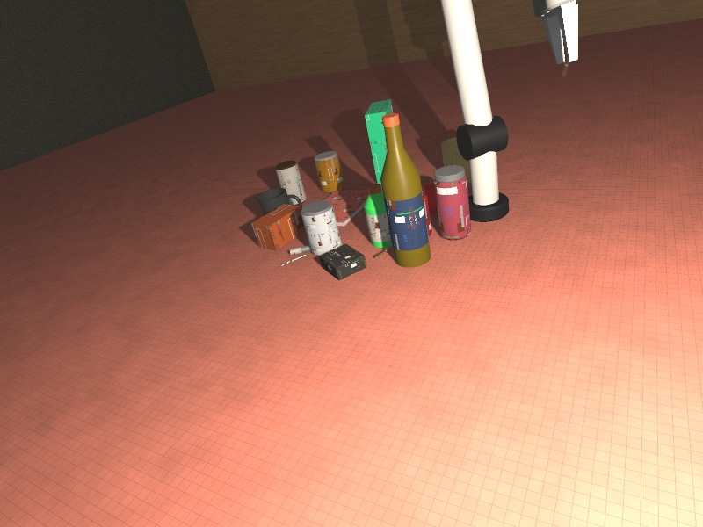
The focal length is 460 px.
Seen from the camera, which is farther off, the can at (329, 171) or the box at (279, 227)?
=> The can
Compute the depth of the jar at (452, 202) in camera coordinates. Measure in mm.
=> 960 millimeters
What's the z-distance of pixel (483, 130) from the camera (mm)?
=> 966 millimeters
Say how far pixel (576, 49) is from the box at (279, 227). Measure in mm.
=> 732 millimeters
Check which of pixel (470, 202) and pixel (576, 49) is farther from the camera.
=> Pixel (470, 202)
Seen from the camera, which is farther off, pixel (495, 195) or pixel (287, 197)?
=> Pixel (287, 197)
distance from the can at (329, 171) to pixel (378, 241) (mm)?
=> 429 millimeters
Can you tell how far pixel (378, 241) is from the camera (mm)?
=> 1044 millimeters
